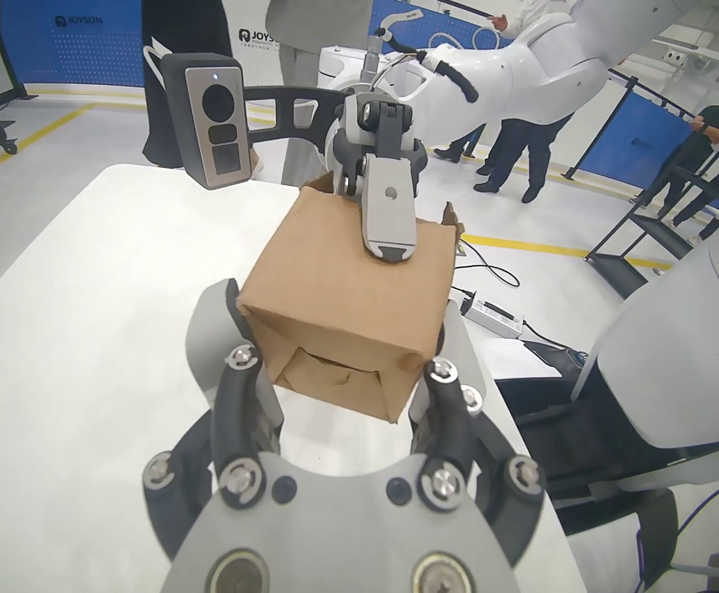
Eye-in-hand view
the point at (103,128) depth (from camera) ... 188.9cm
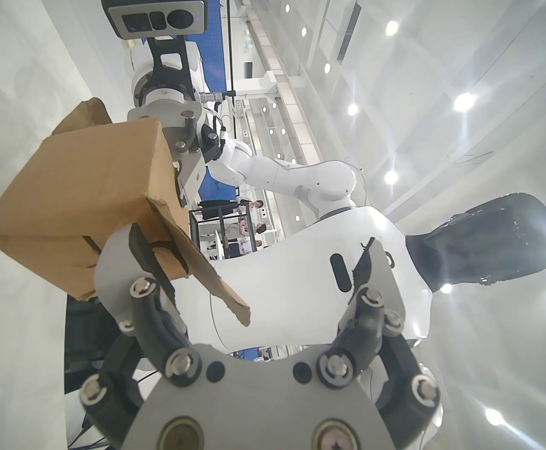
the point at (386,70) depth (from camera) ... 338.3cm
